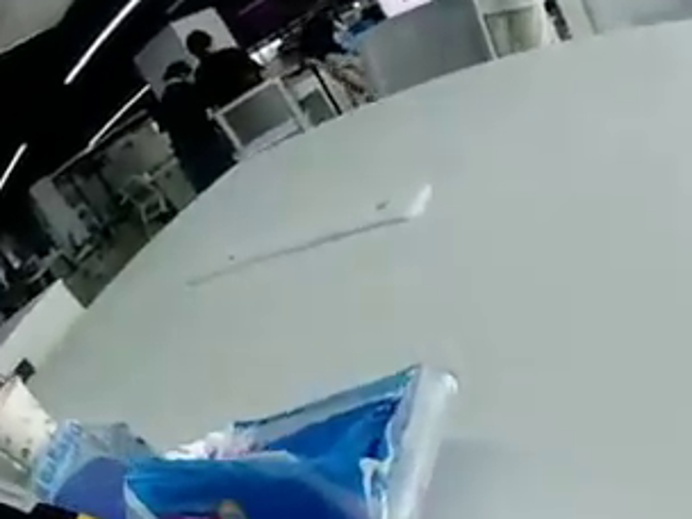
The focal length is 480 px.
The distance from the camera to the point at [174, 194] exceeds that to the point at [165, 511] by 419.6 centimetres.
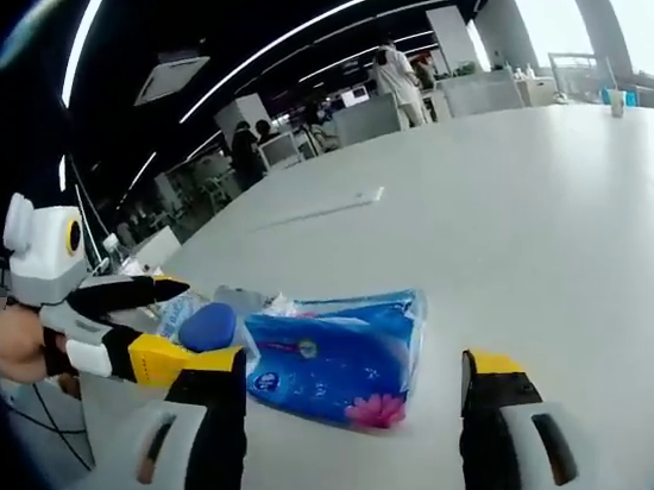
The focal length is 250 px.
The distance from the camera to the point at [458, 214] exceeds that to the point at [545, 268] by 11.4 centimetres.
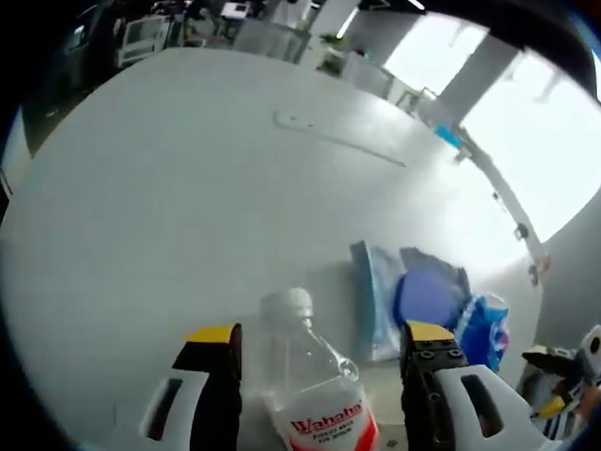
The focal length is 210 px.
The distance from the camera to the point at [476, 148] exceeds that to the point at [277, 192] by 145.4 centimetres.
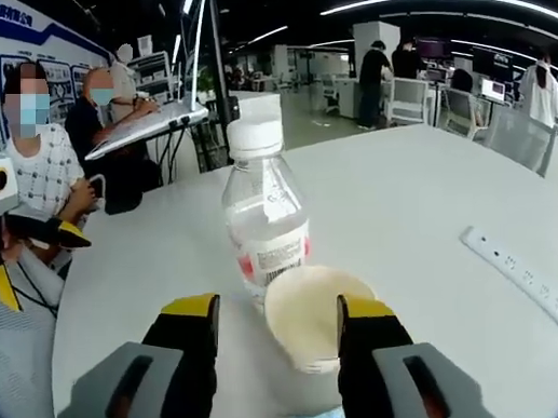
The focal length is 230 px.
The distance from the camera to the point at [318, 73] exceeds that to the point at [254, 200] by 422.0 centimetres.
